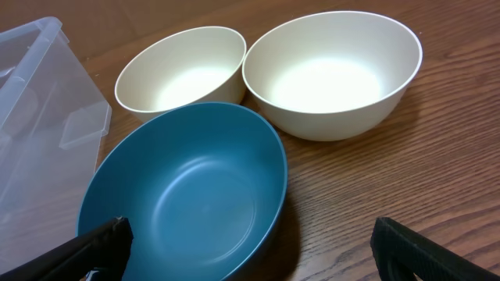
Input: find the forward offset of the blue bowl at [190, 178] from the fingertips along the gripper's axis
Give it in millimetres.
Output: 153 mm
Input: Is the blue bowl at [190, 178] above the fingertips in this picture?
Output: yes
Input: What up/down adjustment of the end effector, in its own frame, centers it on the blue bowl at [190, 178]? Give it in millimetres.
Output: 76 mm down
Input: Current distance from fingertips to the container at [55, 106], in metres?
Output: 0.270 m
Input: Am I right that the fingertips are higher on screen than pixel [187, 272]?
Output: yes
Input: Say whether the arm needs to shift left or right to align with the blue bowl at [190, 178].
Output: left
